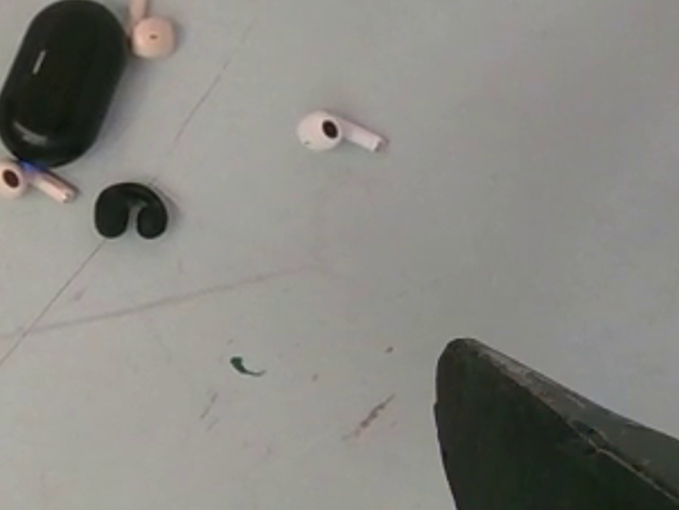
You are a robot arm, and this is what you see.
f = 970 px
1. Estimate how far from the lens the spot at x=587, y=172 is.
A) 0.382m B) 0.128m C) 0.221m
A)
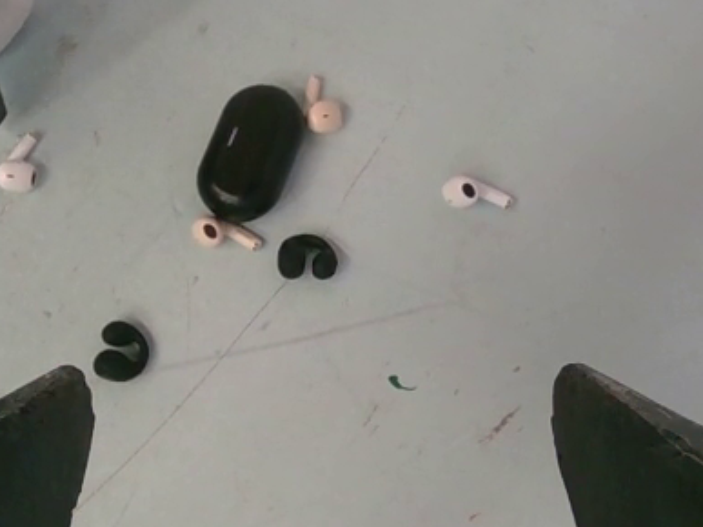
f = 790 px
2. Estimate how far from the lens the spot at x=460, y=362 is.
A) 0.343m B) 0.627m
A)
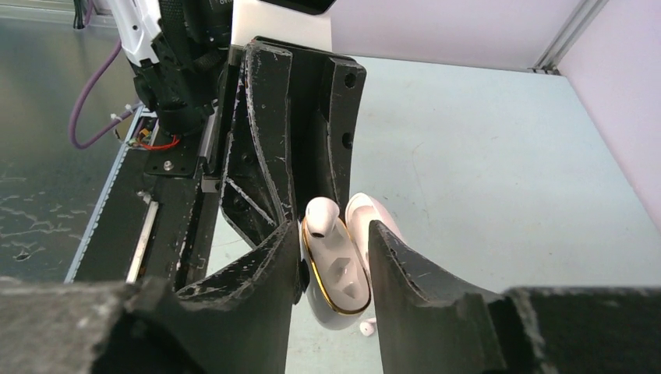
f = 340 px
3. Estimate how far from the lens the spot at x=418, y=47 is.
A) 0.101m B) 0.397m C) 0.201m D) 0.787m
D)
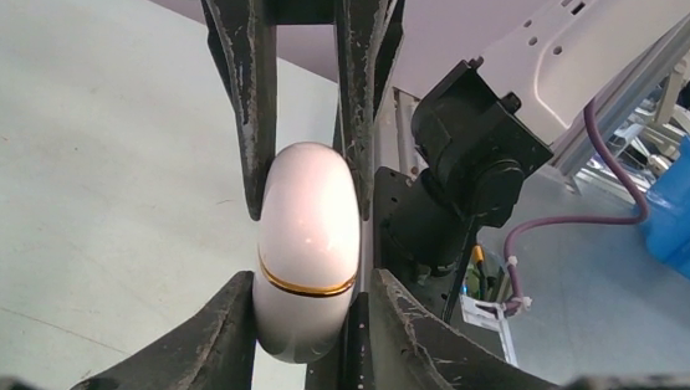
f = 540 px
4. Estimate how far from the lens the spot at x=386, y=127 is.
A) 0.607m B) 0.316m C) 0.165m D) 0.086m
A)
